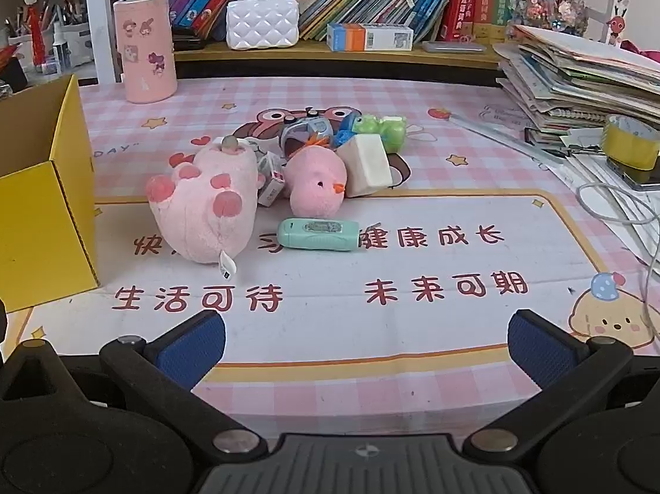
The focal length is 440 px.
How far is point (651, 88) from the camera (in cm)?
52.6
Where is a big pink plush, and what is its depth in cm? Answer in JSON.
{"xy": [203, 208], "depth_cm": 31.0}
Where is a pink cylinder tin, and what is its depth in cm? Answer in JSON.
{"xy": [145, 49], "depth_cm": 56.3}
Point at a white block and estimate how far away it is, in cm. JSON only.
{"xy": [368, 164], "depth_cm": 40.8}
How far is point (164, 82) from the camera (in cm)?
61.1
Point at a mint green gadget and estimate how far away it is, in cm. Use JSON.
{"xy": [318, 234], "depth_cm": 36.1}
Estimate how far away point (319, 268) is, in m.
0.354
